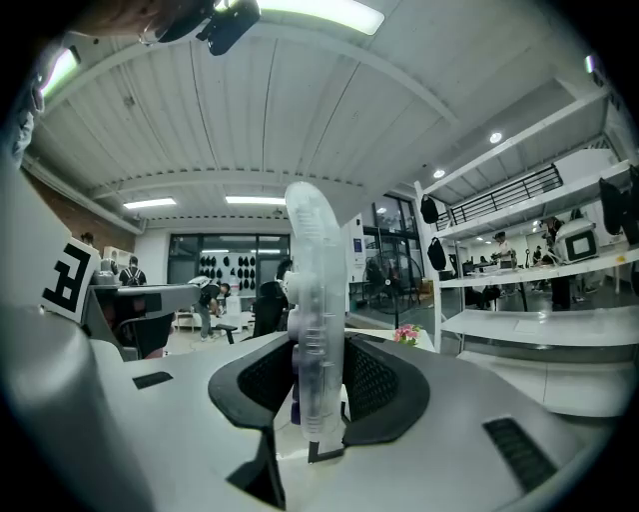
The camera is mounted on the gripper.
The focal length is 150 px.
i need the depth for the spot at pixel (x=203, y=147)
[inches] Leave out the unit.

55.7

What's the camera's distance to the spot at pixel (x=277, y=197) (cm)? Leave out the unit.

233.2

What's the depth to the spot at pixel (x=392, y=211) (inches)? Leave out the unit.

236.8

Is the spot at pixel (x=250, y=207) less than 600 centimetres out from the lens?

Yes.

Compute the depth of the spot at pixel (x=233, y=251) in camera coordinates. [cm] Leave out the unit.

376.4

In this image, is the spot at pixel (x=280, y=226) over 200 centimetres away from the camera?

Yes.

